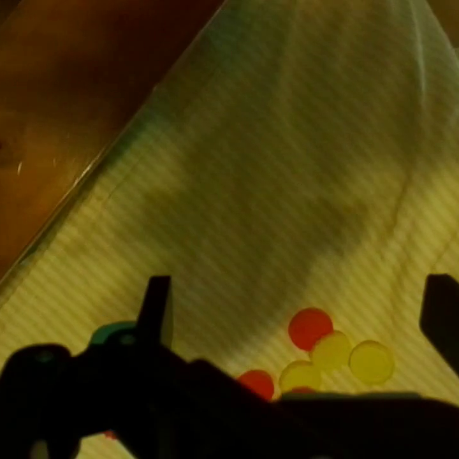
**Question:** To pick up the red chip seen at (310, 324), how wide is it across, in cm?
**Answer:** That'd be about 3.1 cm.

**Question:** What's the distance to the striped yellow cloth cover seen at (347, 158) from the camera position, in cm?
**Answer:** Depth: 30.5 cm.

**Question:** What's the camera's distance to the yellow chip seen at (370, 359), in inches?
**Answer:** Estimated at 13.5 in.

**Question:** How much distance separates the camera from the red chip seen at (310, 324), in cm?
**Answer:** The depth is 33.0 cm.

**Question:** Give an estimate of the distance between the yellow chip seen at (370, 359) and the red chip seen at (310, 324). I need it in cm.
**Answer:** They're about 5.5 cm apart.

